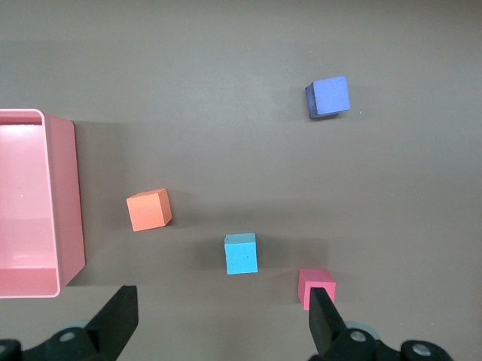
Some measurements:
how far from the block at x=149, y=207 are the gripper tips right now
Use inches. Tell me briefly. 15.7 in.
